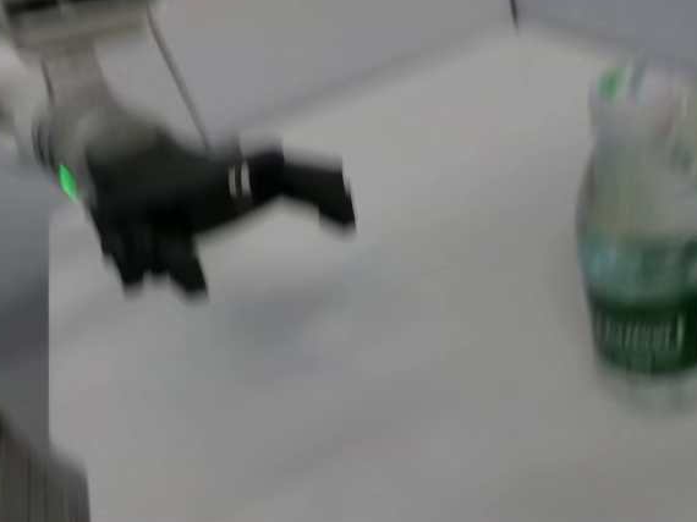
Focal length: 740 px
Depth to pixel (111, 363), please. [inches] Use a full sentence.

Measured from the camera, pixel (111, 363) is 20.8 inches away.

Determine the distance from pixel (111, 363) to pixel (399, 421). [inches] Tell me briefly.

Straight-line distance, pixel (111, 363) to pixel (399, 421): 9.0 inches.

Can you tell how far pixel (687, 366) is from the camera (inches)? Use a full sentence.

Pixel (687, 366) lies at roughly 14.2 inches from the camera.

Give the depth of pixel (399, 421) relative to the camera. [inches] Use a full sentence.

The camera is separated from pixel (399, 421) by 16.2 inches.

